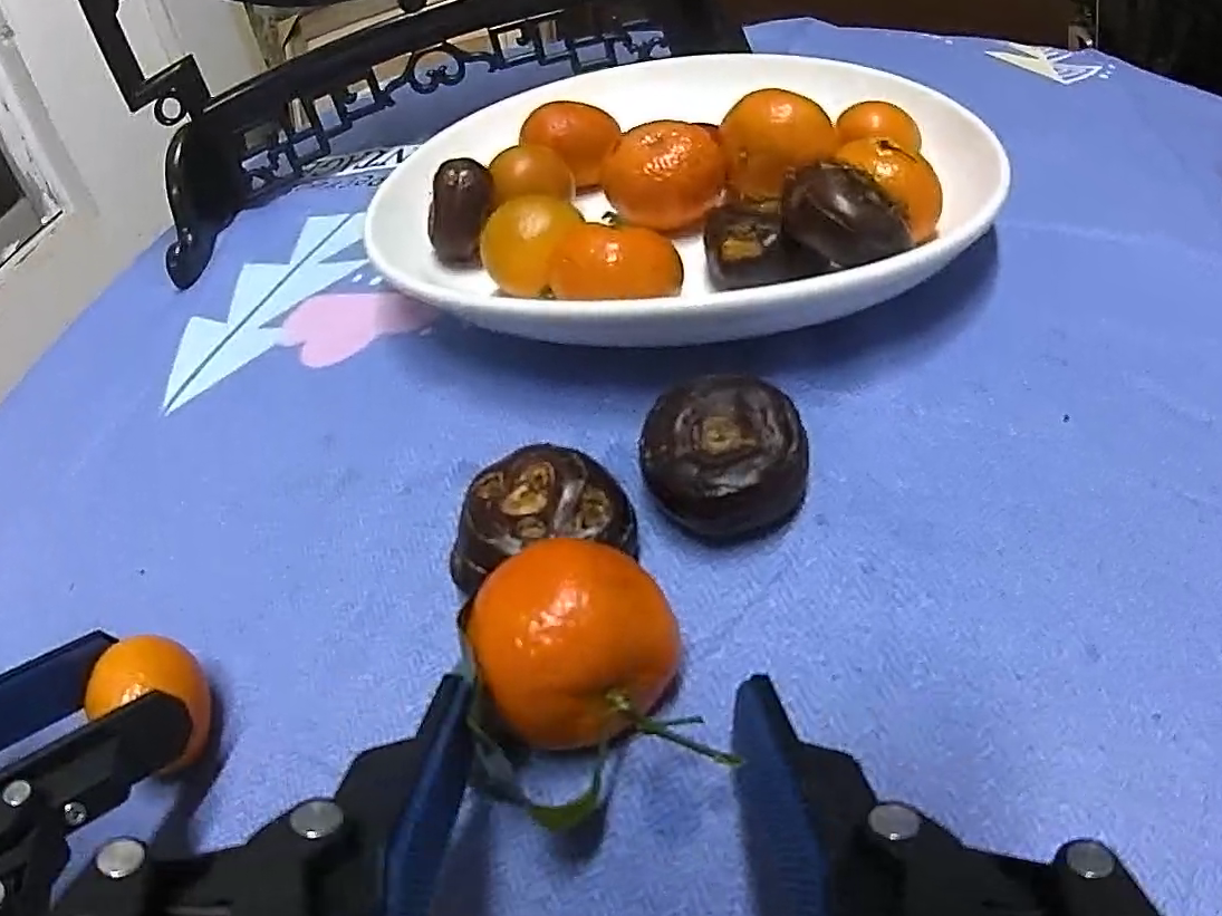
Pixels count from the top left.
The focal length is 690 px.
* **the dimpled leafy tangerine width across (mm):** 36
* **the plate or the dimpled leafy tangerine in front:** dimpled leafy tangerine
